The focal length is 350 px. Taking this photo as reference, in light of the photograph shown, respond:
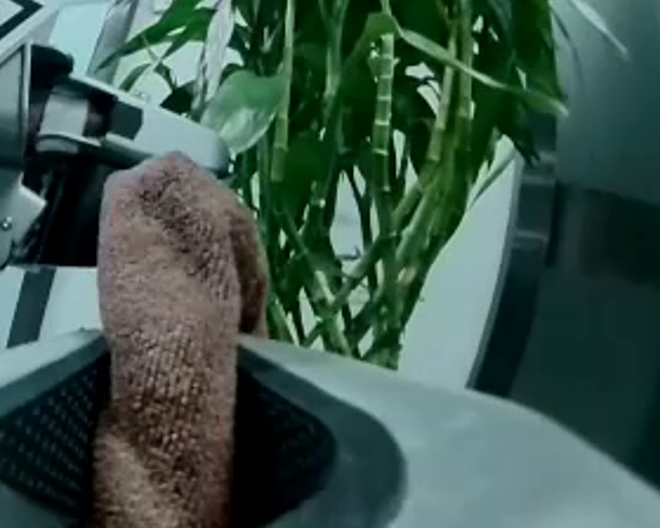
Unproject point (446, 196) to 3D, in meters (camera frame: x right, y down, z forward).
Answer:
(0.125, -0.065, 0.402)

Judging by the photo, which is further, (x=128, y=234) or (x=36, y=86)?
(x=36, y=86)

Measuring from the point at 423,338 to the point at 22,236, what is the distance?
84.2 cm

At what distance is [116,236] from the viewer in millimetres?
86

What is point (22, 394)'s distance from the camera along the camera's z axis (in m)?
0.052

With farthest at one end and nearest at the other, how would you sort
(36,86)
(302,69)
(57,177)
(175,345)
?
1. (302,69)
2. (57,177)
3. (36,86)
4. (175,345)

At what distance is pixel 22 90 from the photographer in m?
0.093

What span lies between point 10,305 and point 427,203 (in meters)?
1.309

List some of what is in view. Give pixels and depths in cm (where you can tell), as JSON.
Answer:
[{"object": "brownish terry cloth", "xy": [168, 305], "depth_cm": 7.7}, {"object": "plant", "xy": [399, 69]}]

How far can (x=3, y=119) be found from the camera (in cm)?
9.0

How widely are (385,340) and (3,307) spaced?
4.180 ft

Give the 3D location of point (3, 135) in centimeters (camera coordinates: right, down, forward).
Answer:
(-12.4, -4.4, 9.2)

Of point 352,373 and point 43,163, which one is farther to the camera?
point 43,163

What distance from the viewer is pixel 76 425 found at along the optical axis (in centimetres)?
7.1

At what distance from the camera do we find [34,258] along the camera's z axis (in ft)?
0.477

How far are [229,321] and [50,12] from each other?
0.163 m

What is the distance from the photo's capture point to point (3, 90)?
8.8 centimetres

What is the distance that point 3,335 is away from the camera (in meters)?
0.940
